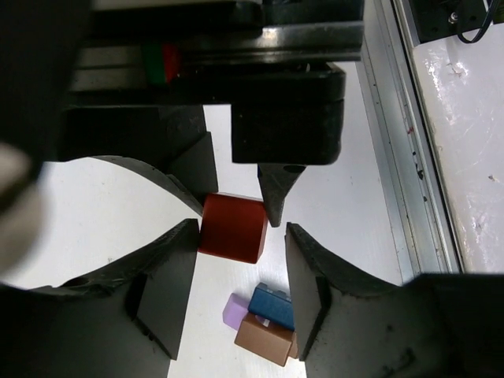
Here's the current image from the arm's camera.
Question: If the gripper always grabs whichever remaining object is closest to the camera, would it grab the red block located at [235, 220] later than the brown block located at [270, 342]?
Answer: no

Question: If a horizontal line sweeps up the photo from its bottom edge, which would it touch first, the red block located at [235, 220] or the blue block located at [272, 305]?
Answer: the blue block

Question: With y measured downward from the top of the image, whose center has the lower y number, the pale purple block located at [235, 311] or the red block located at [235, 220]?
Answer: the red block

